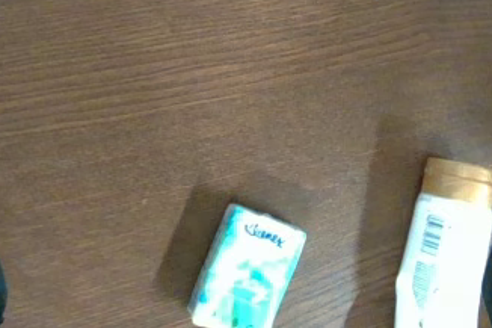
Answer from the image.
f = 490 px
- Give the lateral move that would center the gripper on the white cylindrical bottle. (Unit: cm) Number only. Use signs: + is left.
= -13.6
- How far ahead of the fingertips is the white cylindrical bottle, measured along the gripper's pointing direction in cm? Number only.
= 18.3
